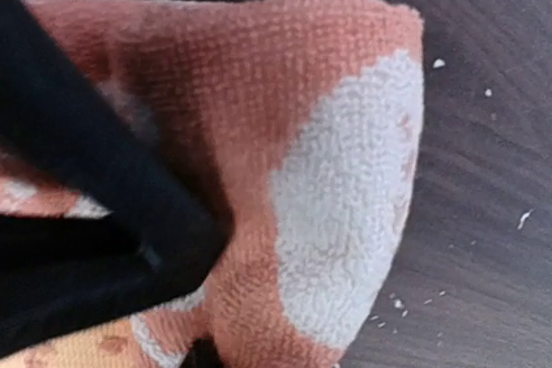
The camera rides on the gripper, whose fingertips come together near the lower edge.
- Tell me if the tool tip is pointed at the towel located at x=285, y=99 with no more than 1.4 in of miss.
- Nope
